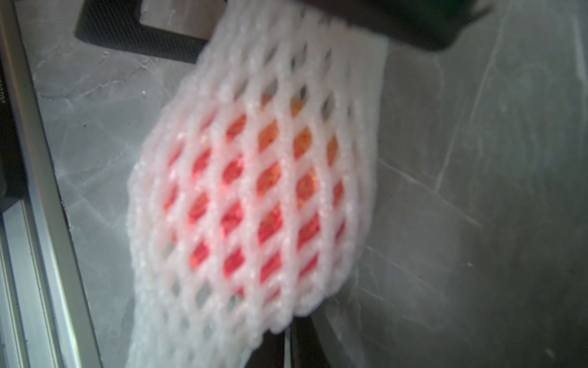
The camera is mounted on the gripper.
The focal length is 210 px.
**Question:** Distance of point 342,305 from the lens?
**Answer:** 9.5 cm

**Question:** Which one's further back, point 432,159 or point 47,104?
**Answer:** point 47,104

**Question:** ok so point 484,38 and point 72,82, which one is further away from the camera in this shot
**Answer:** point 72,82

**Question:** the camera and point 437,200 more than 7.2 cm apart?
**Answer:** yep

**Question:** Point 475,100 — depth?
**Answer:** 9.2 cm

